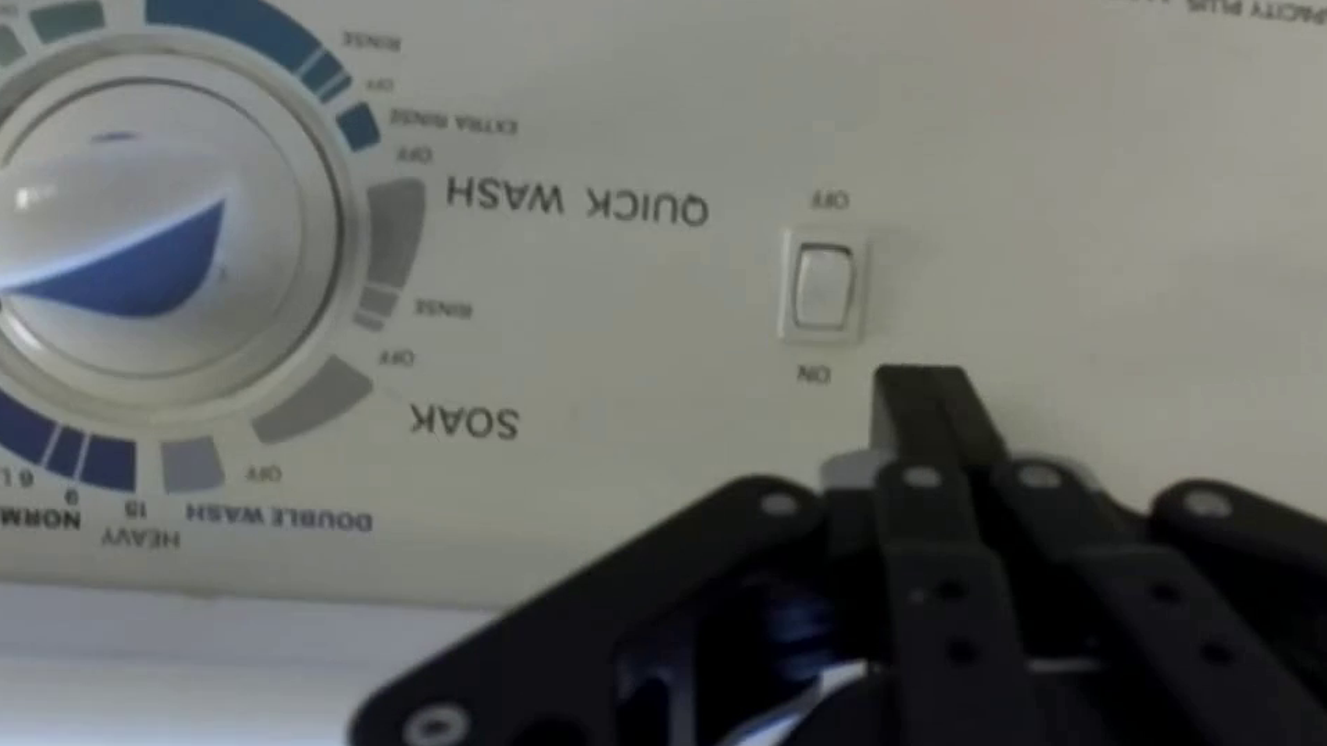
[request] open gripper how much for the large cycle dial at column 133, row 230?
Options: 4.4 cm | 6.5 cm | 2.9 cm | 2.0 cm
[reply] 6.5 cm
